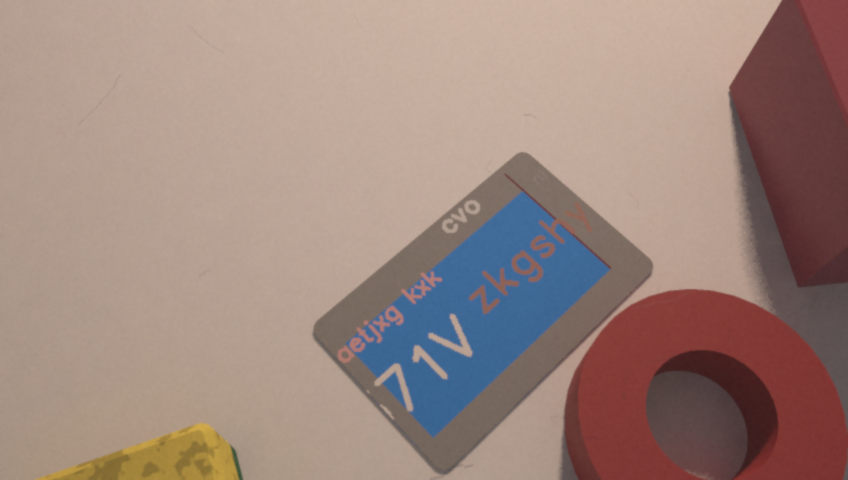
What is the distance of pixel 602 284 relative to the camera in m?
0.223

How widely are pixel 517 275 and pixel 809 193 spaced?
0.270 feet

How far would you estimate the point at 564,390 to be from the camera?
0.690 feet

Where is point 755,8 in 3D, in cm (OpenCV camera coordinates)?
(11.4, -8.0, 26.9)

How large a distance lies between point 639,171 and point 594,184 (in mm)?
15

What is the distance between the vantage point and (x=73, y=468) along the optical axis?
17.3 cm

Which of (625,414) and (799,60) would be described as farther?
(799,60)

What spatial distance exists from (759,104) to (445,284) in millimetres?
110

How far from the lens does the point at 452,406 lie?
0.679 feet

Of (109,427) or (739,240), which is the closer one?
(109,427)

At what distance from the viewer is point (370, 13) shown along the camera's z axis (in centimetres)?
26.5

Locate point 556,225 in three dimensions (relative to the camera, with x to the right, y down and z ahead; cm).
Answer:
(3.9, -0.4, 23.1)

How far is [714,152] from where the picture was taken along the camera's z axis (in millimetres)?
243

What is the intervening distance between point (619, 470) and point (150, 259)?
0.140 metres

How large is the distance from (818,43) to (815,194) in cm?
4.0

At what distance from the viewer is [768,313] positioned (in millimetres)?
200

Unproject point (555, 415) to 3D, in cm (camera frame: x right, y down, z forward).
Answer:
(3.5, 4.7, 20.7)

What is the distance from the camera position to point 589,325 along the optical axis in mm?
217

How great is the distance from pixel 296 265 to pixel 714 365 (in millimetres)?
117

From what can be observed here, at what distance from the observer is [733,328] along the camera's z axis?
19.8 centimetres
